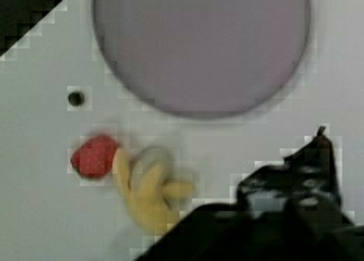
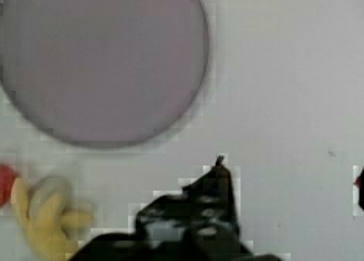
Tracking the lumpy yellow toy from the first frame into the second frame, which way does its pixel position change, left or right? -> Left.
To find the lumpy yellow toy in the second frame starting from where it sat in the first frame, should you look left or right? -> Left.
